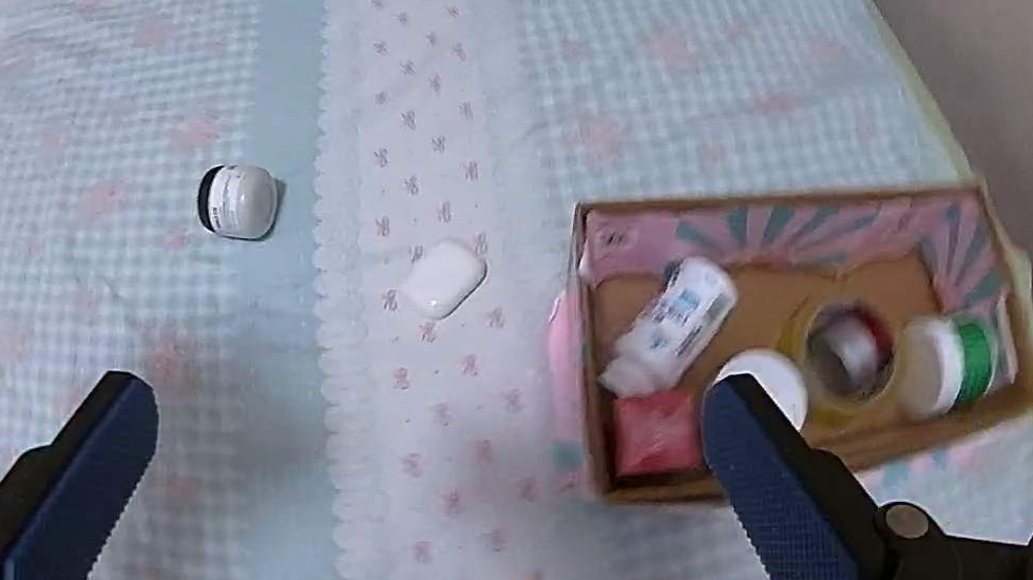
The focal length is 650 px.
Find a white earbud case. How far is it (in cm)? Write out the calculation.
Location: (445, 279)
Edge pixels: (414, 307), (471, 250)
Apparent span = sqrt((471 - 414)^2 + (307 - 250)^2) = 81 px
True span: about 5.7 cm
Depth = focal length * true span / apparent span = 650 * 5.7 / 81 = 45.7 cm
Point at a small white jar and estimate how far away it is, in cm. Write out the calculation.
Location: (237, 199)
Edge pixels: (196, 197), (280, 207)
Apparent span = sqrt((280 - 196)^2 + (207 - 197)^2) = 85 px
True span: about 6.5 cm
Depth = focal length * true span / apparent span = 650 * 6.5 / 85 = 49.7 cm
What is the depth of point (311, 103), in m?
0.56
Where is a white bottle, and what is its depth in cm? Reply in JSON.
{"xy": [678, 315], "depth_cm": 37.2}
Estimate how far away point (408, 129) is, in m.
0.53
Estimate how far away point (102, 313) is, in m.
0.47
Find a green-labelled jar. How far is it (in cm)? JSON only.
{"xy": [953, 352], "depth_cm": 30.4}
